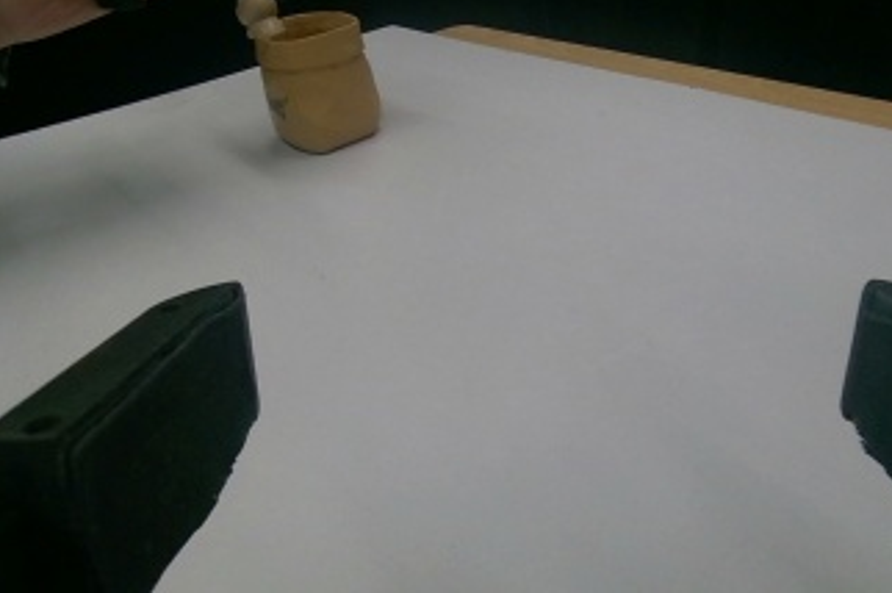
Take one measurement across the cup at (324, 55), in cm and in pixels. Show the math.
Actual span: about 7.0 cm
Edges: (261, 77), (361, 43)
Span in the image = sqrt((361 - 261)^2 + (77 - 43)^2) = 106 px
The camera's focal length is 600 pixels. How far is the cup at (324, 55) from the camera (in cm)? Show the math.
Depth = focal length * actual span / span in the image = 600 * 7.0 / 106 = 39.6 cm
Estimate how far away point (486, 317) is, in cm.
25.7
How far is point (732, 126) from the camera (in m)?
0.39
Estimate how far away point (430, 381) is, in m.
0.23
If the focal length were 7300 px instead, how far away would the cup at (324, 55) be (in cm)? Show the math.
Depth = focal length * actual span / span in the image = 7300 * 7.0 / 106 = 482.1 cm
